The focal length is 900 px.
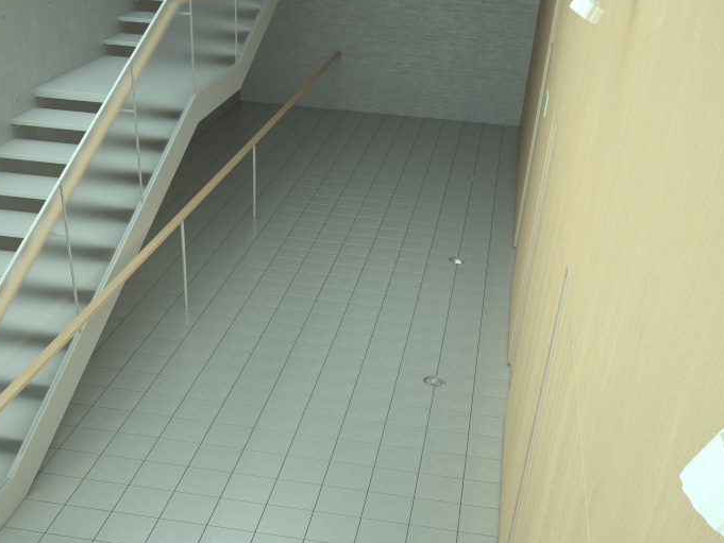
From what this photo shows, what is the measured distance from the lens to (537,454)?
451 centimetres

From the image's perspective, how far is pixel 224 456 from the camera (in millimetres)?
6434

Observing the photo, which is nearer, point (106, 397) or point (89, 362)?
point (106, 397)

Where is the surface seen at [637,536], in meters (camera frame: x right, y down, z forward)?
(0.59, 0.54, 1.86)

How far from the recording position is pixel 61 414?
20.8 ft

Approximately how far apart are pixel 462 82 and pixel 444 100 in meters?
0.38

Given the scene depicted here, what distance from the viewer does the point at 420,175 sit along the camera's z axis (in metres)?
13.4

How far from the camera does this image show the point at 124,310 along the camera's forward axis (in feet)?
28.5

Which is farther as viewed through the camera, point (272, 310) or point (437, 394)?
point (272, 310)

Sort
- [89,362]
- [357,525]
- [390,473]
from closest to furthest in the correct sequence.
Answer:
[357,525]
[390,473]
[89,362]

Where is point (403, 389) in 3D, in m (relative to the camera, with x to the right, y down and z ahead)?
(0.35, 0.94, 7.57)

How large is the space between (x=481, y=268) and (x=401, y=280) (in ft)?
3.24

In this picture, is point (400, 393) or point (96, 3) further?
point (96, 3)

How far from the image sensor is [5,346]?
5.58m

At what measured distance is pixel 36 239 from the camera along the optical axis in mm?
5991

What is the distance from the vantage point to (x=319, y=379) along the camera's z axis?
25.1 feet

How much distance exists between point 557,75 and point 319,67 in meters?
9.28

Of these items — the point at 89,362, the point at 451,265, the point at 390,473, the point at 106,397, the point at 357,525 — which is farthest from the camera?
the point at 451,265

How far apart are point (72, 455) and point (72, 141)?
473 cm

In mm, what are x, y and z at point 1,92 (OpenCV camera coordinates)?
(-3161, -1488, 8700)

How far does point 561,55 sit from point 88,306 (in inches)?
156

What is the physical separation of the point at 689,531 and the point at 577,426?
158 cm

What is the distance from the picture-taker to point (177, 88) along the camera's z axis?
28.3 ft
